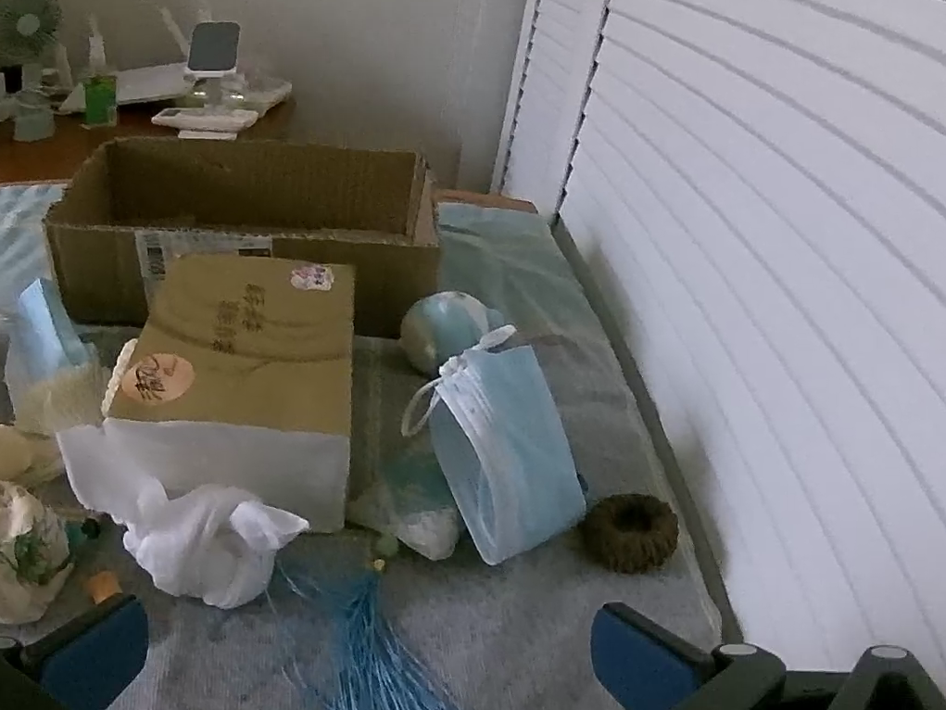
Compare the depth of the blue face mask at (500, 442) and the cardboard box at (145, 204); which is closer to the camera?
blue face mask

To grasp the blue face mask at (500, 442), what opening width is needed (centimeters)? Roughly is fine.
6

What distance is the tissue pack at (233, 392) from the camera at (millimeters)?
260

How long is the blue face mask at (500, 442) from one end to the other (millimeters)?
85

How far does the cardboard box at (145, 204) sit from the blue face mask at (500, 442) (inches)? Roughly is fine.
13

